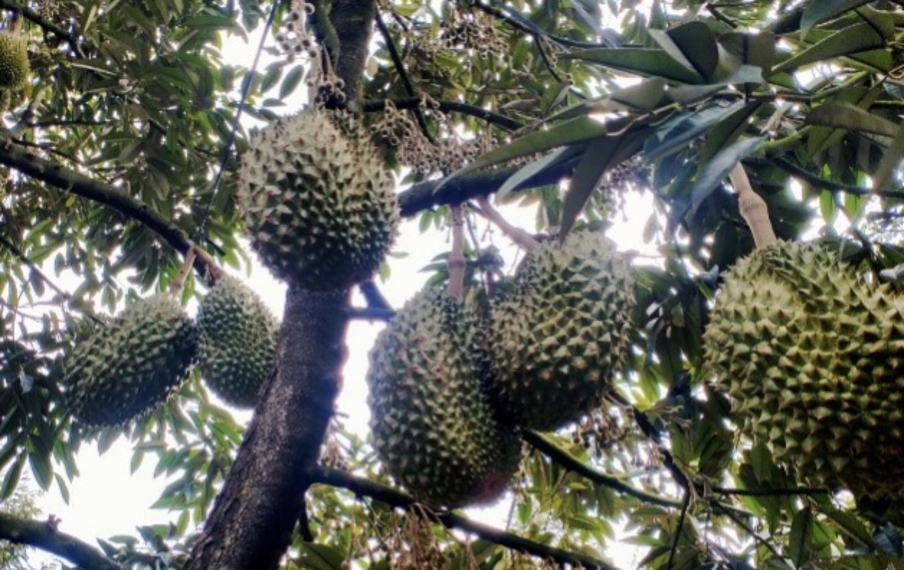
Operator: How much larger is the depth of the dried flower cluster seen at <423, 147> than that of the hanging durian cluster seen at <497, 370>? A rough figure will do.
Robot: Approximately 0.3 meters
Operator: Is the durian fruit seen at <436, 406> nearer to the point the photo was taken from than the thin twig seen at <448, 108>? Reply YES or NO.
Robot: YES
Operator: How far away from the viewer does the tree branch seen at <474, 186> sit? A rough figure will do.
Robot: Approximately 1.6 meters
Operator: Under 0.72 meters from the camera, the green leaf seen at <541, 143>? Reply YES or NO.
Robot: NO
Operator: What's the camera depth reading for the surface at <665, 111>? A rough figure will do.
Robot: Approximately 1.1 meters
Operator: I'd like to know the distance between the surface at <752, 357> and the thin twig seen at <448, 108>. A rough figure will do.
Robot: Approximately 0.7 meters
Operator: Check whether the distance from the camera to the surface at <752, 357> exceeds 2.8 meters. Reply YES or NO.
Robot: NO
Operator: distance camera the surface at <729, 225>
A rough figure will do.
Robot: Approximately 1.6 meters
